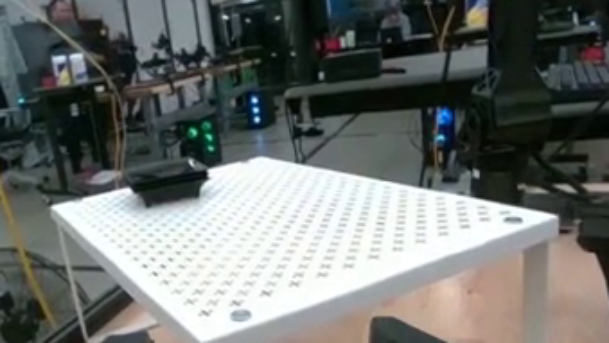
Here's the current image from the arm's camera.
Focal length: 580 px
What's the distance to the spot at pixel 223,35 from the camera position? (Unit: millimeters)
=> The depth is 4071 mm.
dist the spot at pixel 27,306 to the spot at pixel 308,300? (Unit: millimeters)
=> I'd say 1626 mm.
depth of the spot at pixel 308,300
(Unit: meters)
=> Roughly 0.251 m.
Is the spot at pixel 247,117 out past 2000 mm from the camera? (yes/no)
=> Yes
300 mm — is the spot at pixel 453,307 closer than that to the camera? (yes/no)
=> No
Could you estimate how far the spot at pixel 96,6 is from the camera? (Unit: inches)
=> Depth: 158.8 in.
